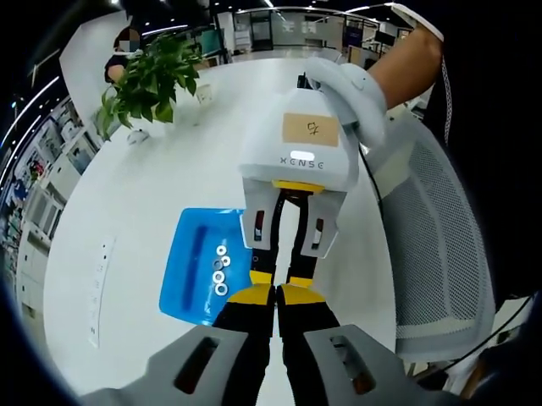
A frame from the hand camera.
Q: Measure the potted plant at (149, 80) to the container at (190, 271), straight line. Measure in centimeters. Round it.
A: Roughly 46 cm
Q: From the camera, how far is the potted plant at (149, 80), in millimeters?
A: Roughly 289 mm
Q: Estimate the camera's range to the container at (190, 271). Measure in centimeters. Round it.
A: Roughly 25 cm
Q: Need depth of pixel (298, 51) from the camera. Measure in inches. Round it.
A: Roughly 153 in
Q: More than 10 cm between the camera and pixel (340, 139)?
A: No
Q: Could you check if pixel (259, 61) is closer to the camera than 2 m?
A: Yes
